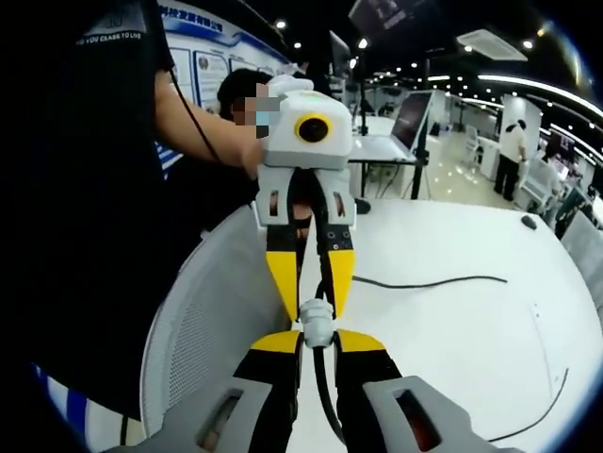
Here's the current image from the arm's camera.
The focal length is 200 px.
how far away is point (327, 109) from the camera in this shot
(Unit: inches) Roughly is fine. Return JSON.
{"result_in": 5}
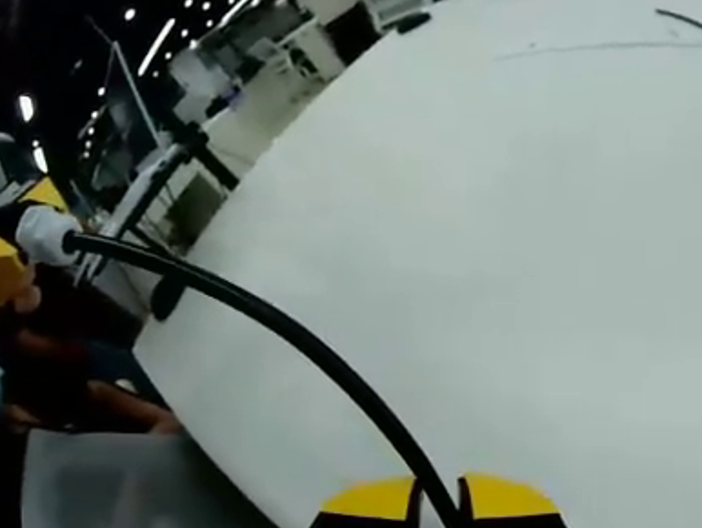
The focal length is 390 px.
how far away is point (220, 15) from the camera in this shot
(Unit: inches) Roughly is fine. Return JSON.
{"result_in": 192}
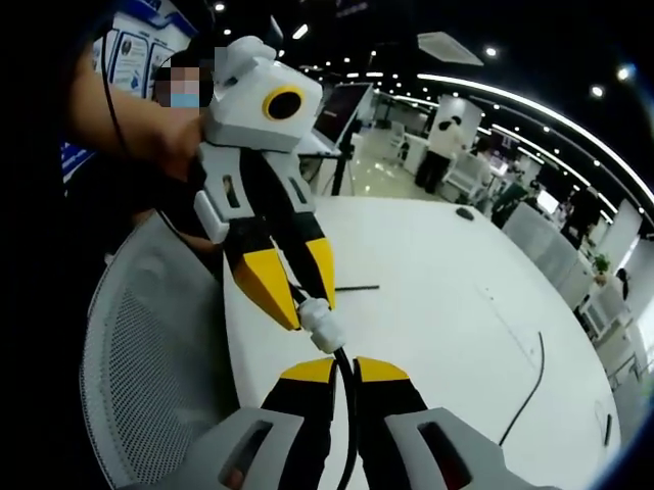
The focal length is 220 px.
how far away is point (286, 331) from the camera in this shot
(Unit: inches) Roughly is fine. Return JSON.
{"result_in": 12}
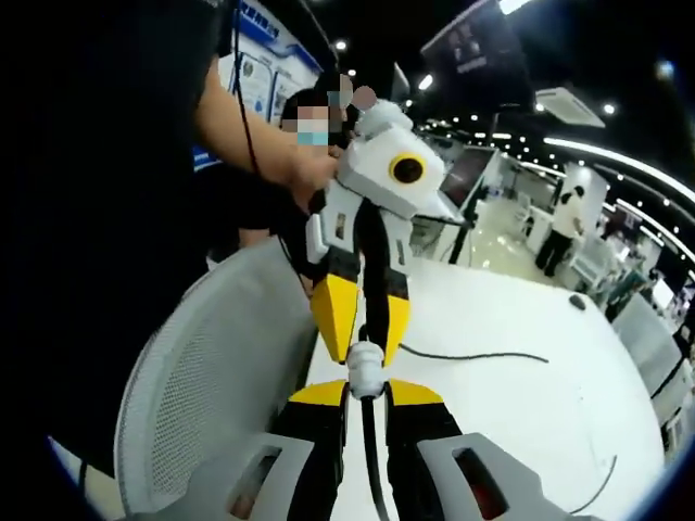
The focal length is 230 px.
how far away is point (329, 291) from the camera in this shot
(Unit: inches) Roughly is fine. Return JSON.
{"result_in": 5}
